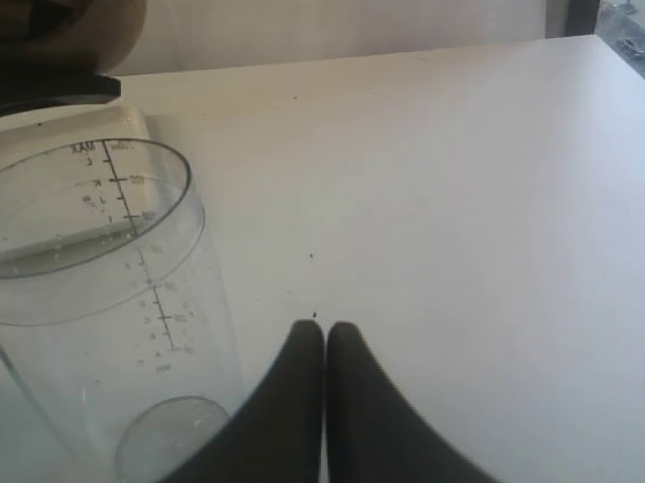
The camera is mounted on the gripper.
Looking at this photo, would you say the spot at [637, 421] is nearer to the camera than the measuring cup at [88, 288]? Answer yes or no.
No
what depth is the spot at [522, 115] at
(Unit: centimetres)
From the lens, the spot at [522, 115] is about 55.6 centimetres away.
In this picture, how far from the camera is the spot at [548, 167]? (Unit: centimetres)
Relative to the camera, the spot at [548, 167] sits at a depth of 47.9 centimetres.
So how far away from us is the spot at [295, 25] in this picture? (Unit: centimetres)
The spot at [295, 25] has a depth from the camera of 68.7 centimetres.
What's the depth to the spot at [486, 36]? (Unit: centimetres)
The spot at [486, 36] appears at a camera distance of 71.0 centimetres.
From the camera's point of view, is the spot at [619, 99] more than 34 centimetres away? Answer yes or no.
Yes
